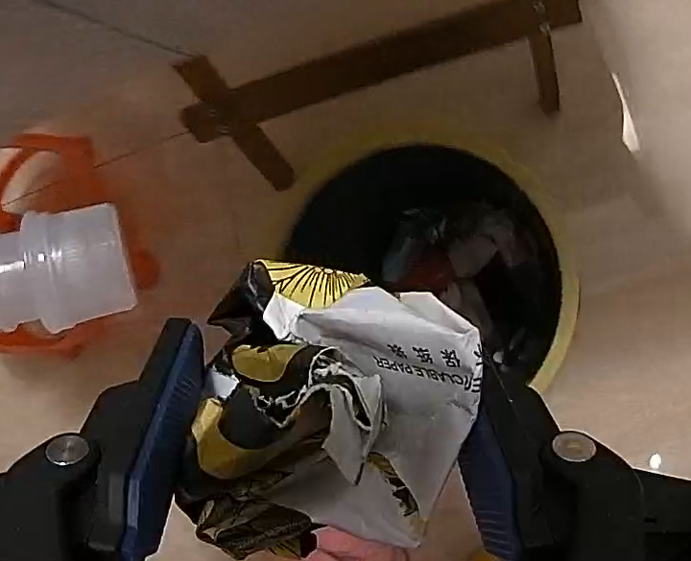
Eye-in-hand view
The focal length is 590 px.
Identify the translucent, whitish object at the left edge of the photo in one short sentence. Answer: It is a translucent plastic bottle or container.
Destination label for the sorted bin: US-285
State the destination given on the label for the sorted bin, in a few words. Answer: US-285
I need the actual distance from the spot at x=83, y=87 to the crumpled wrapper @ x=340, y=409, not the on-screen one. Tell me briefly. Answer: I get 167 millimetres.
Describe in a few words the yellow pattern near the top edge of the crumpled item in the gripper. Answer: Radiating lines, like a fan
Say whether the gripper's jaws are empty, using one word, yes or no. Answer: No
